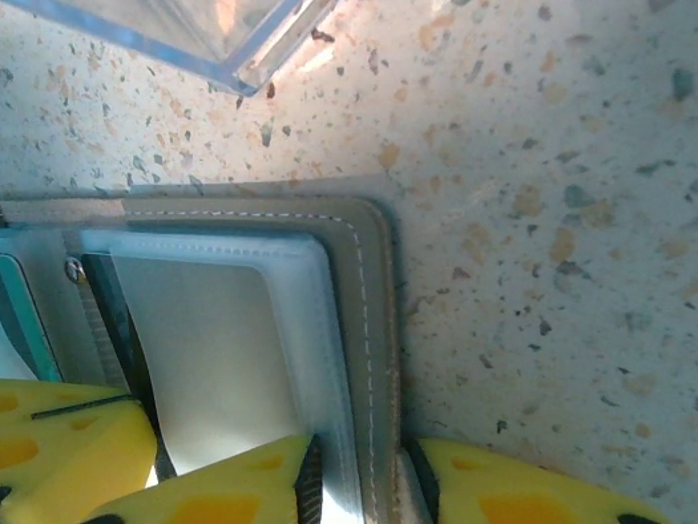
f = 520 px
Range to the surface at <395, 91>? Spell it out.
three inches
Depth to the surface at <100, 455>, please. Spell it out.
four inches
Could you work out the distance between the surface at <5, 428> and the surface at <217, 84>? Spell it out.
three inches
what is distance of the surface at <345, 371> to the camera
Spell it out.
three inches
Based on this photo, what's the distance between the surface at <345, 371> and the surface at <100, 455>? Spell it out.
two inches
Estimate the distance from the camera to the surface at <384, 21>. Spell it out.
three inches
